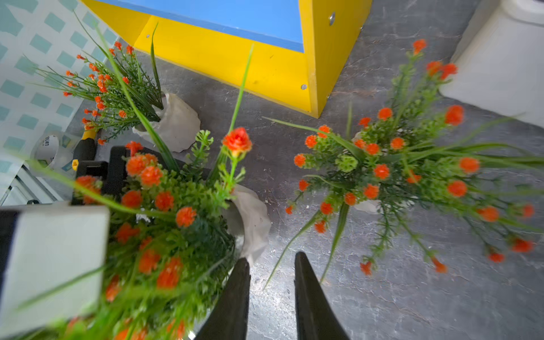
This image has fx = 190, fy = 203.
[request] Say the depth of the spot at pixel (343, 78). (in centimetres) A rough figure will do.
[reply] Roughly 32 cm from the viewpoint.
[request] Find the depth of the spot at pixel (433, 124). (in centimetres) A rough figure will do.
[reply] Estimated at 13 cm.
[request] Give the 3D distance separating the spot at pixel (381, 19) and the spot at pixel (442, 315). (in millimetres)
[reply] roughly 404 mm
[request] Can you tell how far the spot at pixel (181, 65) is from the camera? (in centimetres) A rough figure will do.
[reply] I'd say 43 cm.
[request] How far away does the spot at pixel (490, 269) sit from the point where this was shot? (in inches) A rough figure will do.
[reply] Maybe 8 in.
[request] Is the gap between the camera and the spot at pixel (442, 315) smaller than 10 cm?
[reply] Nope
